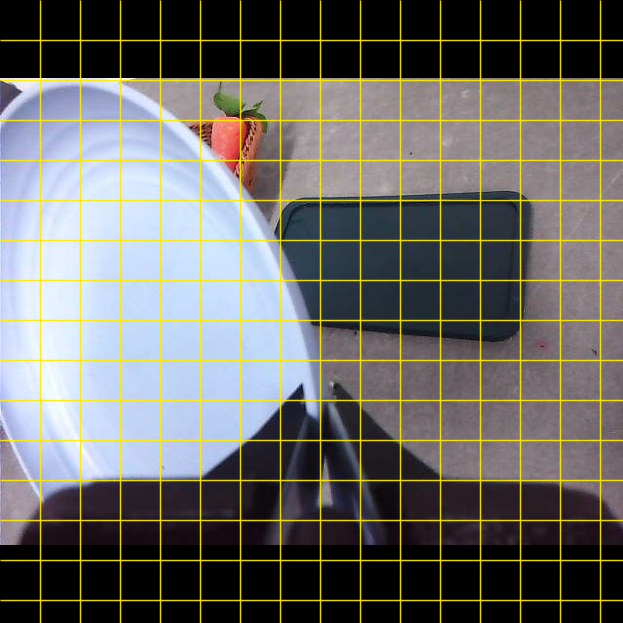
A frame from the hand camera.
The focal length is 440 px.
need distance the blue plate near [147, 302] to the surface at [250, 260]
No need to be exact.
About 2 in, straight-line.
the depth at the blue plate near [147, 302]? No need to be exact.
Roughly 7 in from the viewpoint.
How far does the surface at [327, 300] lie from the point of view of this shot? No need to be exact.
Looks like 18 in.
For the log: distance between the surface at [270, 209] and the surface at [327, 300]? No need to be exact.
I get 7 in.
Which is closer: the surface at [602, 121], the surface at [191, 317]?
The surface at [191, 317] is the nearer one.
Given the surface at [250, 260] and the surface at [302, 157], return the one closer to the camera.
I'd say the surface at [250, 260].
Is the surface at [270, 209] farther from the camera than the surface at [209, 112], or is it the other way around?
I'd go with the surface at [209, 112].
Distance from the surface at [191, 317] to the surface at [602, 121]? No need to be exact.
Looks like 19 in.
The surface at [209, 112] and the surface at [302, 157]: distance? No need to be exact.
Estimated: 9 in.
